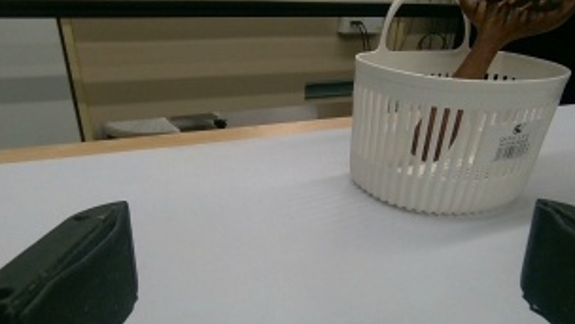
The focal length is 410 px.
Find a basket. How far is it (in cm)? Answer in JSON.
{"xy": [451, 143], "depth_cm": 27.3}
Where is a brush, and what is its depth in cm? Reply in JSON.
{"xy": [507, 0], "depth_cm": 29.7}
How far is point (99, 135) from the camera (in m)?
1.366
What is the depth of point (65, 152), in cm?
43.5
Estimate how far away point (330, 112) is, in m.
1.660
